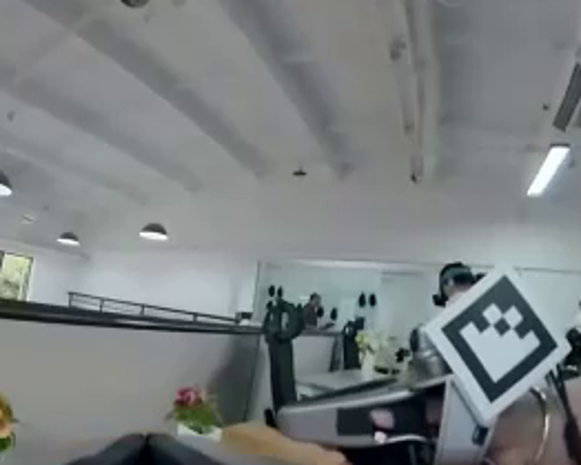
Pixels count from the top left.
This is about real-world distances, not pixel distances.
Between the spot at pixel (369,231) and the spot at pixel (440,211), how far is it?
~1.11 m.
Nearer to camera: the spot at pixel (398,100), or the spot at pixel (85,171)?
The spot at pixel (398,100).
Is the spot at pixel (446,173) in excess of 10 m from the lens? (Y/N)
N.
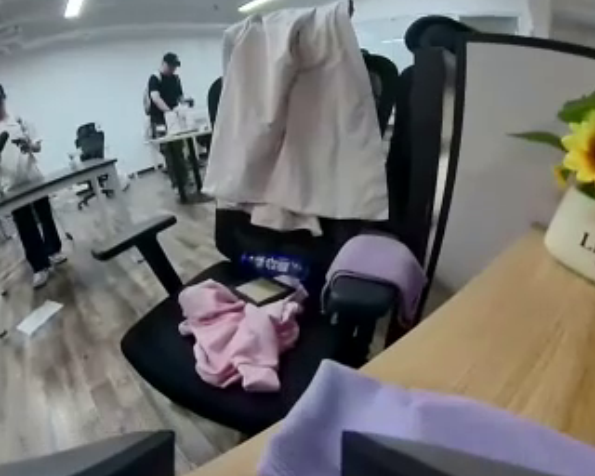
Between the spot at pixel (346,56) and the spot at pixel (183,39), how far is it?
~5.82 m.
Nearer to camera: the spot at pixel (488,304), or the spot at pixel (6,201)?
The spot at pixel (488,304).
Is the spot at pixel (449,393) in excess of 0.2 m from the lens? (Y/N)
N.
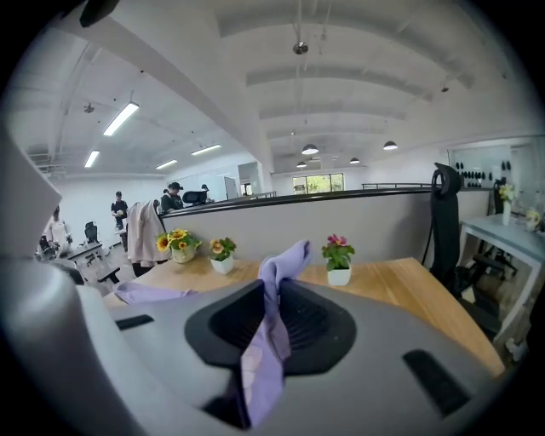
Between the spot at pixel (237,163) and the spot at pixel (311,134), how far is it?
~3.15 m.
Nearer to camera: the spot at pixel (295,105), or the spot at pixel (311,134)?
The spot at pixel (295,105).
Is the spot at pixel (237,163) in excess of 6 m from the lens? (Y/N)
N.
